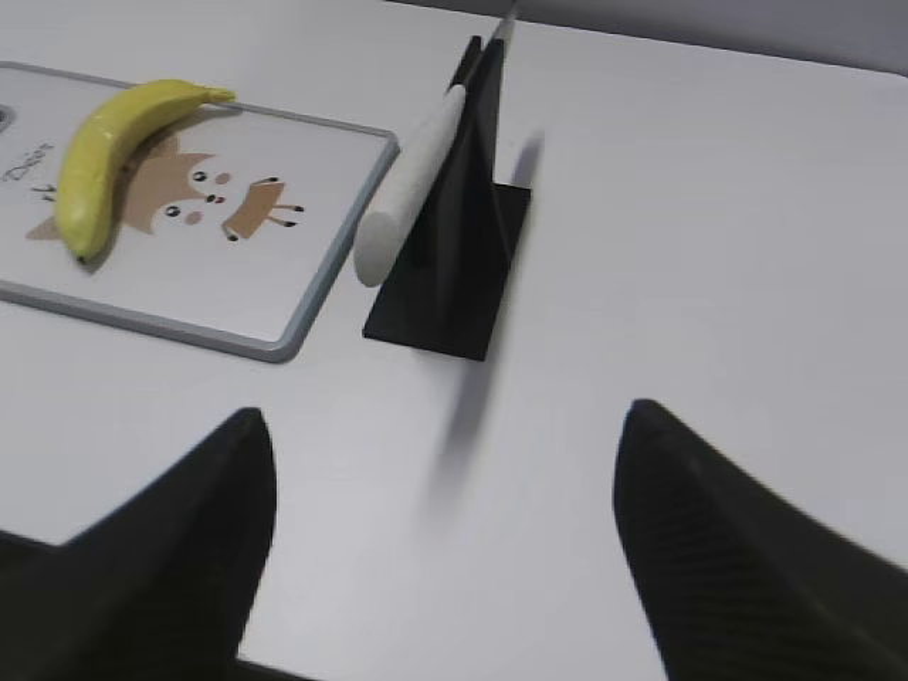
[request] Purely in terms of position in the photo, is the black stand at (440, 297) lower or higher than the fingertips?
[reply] higher
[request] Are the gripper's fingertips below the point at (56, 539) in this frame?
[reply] no
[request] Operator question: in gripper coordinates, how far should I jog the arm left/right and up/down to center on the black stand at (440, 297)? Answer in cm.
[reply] 0.1 cm to the left, 8.0 cm down
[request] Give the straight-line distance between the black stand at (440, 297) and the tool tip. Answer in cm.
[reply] 27.2 cm
